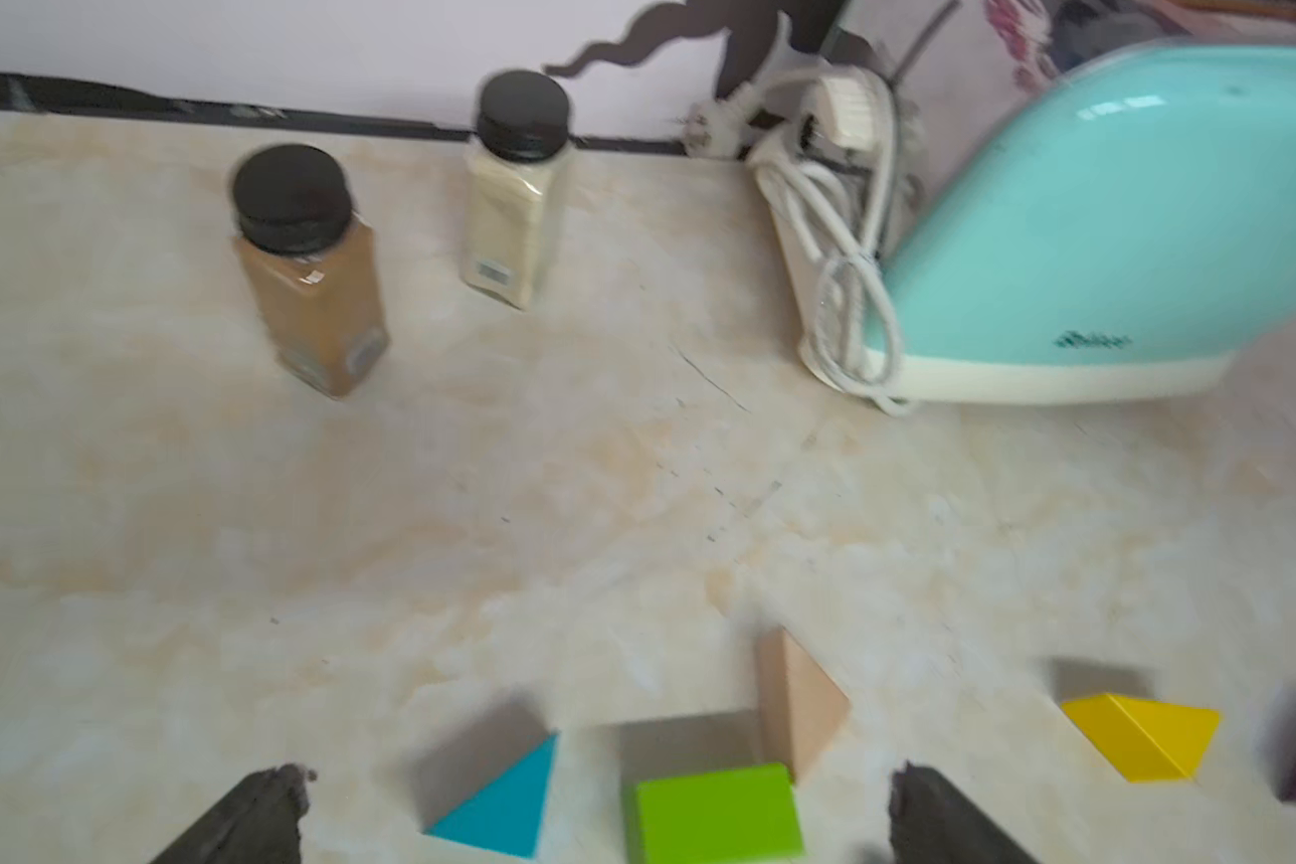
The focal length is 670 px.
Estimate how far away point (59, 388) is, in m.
0.305
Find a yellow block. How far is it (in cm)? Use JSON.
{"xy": [1154, 736], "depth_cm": 28.7}
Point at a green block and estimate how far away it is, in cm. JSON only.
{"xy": [719, 820], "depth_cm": 24.3}
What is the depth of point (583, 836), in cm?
25.9
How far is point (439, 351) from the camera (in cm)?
34.8
